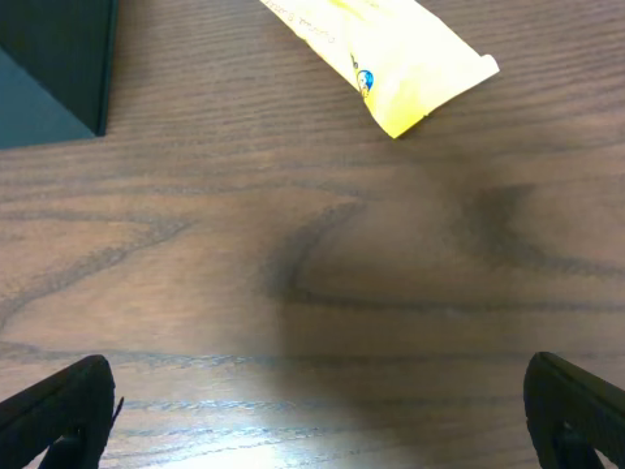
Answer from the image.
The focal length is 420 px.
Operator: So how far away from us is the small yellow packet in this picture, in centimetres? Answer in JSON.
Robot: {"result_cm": 18.7}
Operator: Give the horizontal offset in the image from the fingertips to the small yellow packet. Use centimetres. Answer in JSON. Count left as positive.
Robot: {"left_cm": -3.9}
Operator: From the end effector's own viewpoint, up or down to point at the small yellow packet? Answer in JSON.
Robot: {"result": "up"}
